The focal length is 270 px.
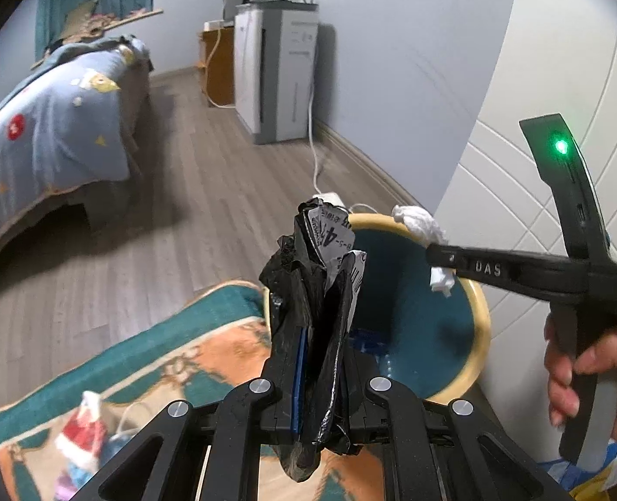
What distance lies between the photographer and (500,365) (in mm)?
377

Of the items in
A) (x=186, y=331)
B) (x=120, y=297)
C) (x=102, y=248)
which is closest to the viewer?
(x=186, y=331)

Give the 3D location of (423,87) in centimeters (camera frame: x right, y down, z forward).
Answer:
(28.2, -42.2, 54.5)

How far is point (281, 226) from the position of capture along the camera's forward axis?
0.712m

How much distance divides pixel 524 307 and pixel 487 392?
0.226 metres

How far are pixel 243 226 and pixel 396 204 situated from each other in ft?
1.493

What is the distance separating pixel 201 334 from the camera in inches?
9.57

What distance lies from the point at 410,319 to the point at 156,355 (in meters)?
0.373

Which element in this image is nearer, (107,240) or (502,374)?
(502,374)

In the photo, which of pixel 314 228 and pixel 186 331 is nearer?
pixel 314 228

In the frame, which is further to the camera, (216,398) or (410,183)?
(410,183)

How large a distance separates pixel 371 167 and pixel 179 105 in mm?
1403

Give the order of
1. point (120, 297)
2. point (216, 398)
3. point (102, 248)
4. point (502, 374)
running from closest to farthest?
point (216, 398) → point (502, 374) → point (120, 297) → point (102, 248)

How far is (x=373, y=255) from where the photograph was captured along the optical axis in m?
0.382

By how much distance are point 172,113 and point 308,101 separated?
928mm

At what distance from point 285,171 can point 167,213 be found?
415 mm

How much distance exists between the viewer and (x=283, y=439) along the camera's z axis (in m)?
0.063

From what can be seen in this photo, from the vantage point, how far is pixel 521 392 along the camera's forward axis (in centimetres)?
32.5

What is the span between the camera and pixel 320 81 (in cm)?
94.9

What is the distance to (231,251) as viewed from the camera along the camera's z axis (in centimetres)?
64.5

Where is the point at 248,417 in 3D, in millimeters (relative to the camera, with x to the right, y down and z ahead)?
(-17, 45, 61)

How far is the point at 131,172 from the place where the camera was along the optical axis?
68.4 centimetres

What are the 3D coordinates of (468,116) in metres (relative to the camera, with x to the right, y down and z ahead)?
(0.351, -0.307, 0.467)
